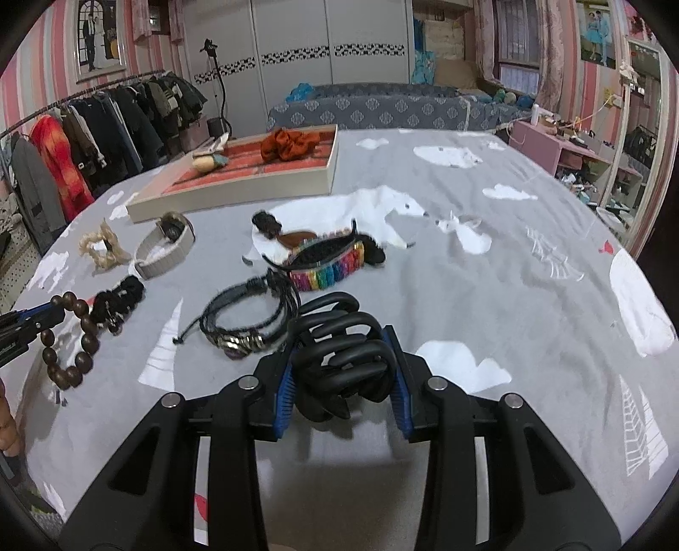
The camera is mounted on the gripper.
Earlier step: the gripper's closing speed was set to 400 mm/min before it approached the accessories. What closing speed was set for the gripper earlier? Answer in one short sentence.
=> The closing speed was set to 400 mm/min.
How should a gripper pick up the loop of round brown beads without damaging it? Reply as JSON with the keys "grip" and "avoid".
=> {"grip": "close gently on a few beads and lift slowly", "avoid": "pulling hard, which could snap the string"}
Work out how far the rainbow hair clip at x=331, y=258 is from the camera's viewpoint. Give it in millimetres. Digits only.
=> 187
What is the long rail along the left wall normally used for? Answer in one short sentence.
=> It is used for hanging clothes.
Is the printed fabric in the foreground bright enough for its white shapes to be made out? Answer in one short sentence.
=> Yes, the lighting is good enough to see the white shapes clearly.
